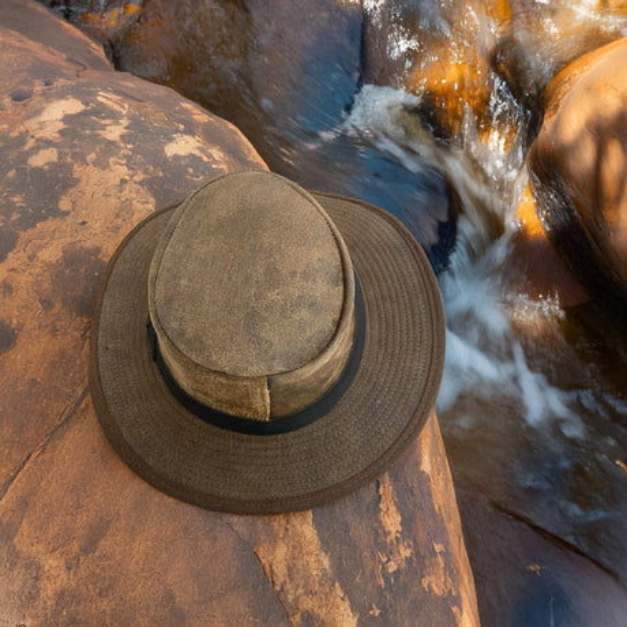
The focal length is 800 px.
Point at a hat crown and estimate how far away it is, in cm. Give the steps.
Pixel: (250, 292)
Opposite edges: (239, 412), (261, 172)
Size in pixels = √((261 − 239)² + (412 − 172)²) = 241 px
True size ≈ 20.5 cm
Distance from the camera = focal length × true size ÷ size in pixels = 800 × 20.5 ÷ 241 = 68.0 cm
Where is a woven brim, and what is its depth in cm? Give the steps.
Pixel: (297, 451)
Opposite edges: (104, 427), (442, 340)
Size in pixels = √((442 − 104)² + (427 − 340)²) = 349 px
True size ≈ 34.1 cm
Distance from the camera = focal length × true size ÷ size in pixels = 800 × 34.1 ÷ 349 = 78.2 cm
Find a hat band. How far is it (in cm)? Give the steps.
Pixel: (282, 420)
Opposite edges: (181, 404), (356, 371)
Size in pixels = √((356 − 181)² + (404 − 371)²) = 178 px
True size ≈ 16.4 cm
Distance from the camera = focal length × true size ÷ size in pixels = 800 × 16.4 ÷ 178 = 73.7 cm
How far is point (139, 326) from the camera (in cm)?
80.4
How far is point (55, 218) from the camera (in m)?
0.905
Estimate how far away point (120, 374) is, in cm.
78.2
